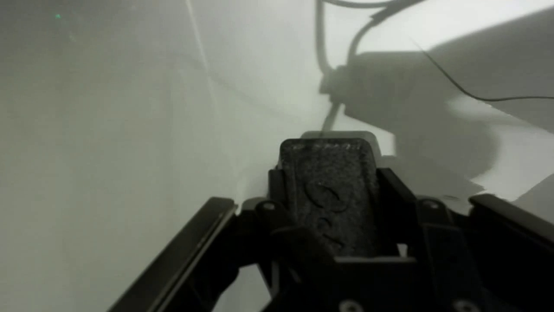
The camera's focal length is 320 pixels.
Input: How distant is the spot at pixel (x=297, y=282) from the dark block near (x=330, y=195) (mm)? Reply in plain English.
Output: approx 71 mm
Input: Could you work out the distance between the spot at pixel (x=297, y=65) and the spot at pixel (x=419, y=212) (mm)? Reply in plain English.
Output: 196 mm or so.
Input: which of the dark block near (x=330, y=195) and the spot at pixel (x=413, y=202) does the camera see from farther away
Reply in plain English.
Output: The dark block near (x=330, y=195) lies farther out.
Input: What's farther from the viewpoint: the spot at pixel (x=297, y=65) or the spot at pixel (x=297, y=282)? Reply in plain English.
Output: The spot at pixel (x=297, y=65) is further.
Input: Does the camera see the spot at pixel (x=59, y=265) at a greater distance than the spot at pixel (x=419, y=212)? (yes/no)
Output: Yes.
